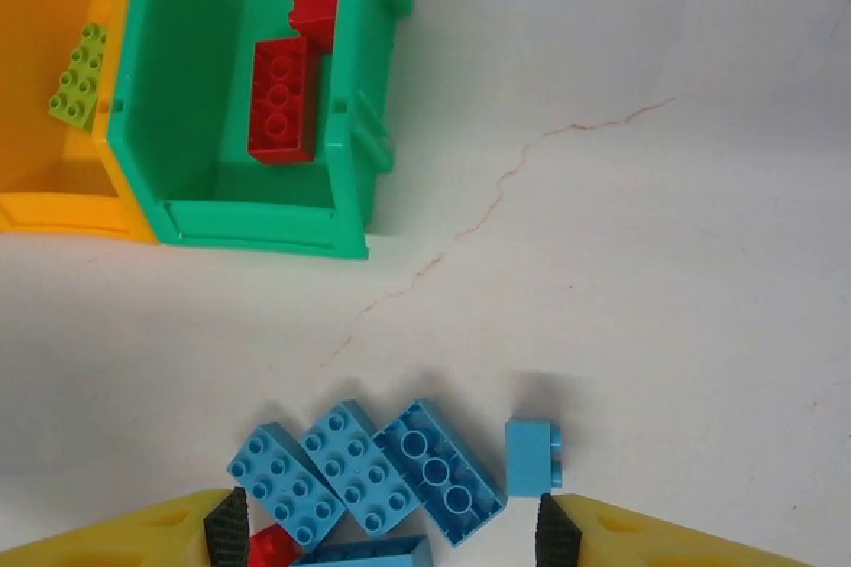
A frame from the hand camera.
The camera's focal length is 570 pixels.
To bring the blue lego at x=460, y=495 horizontally closer to the green brick at x=74, y=101, is moving it leftward in the image the wrong way?
1. yes
2. no
2
Consider two statements: the blue lego at x=460, y=495 is to the right of the green brick at x=74, y=101, and the blue lego at x=460, y=495 is to the left of the green brick at x=74, y=101. Which statement holds, the second claim or the first claim?
1. the second claim
2. the first claim
2
